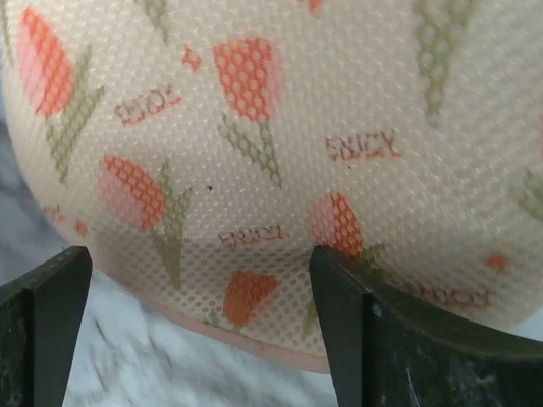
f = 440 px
Need to know if the spot at pixel <525, 28> is further from the camera than the spot at pixel <137, 361>. Write 1 for yes and 0 for no. Answer: 0
Is it more than 7 inches from the camera to the spot at pixel <529, 146>? Write 1 for yes and 0 for no. Answer: 0
Tell me how far into the scene the spot at pixel <431, 286> sits, measured from the camera. Round it. Don't use digits. Answer: five inches
Say whether the spot at pixel <366, 282> sits closer to the lens than the spot at pixel <282, 403> does. Write 1 for yes and 0 for no. Answer: 1
Report the depth value at the spot at pixel <490, 268>. Round it. Don't use digits. Answer: five inches
Measure the spot at pixel <282, 403> to the spot at pixel <490, 268>, straight line. Round it. Don't use digits. Answer: four inches
